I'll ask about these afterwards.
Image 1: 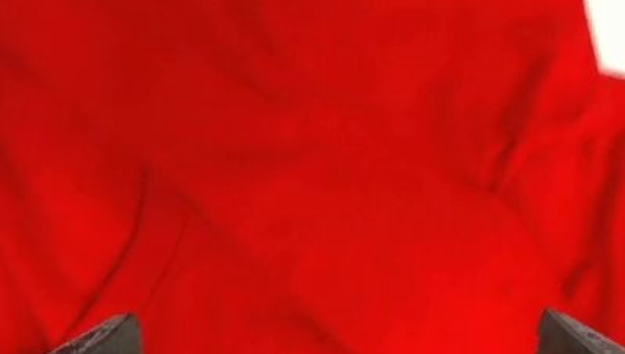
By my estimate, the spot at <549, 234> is 30 cm from the camera.
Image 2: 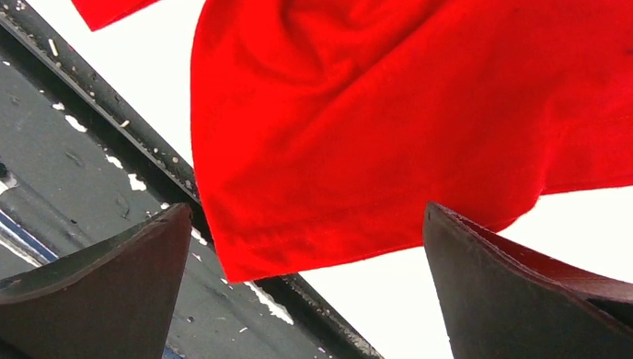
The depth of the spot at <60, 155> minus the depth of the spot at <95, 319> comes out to 8 cm.
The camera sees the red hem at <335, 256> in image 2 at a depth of 17 cm.
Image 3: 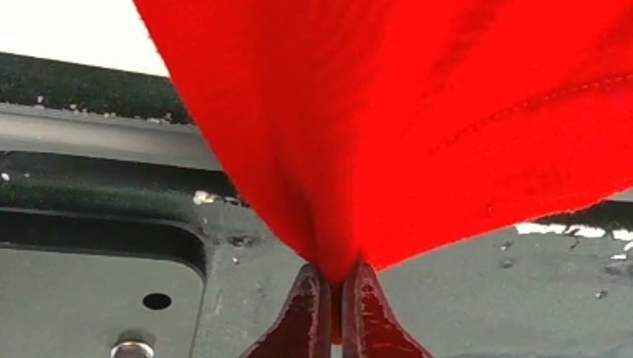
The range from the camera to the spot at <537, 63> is 13 cm.
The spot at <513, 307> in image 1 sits 30 cm from the camera.
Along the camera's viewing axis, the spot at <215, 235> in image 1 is 26 cm out.
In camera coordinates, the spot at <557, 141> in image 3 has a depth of 14 cm.
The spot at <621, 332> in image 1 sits 32 cm from the camera.
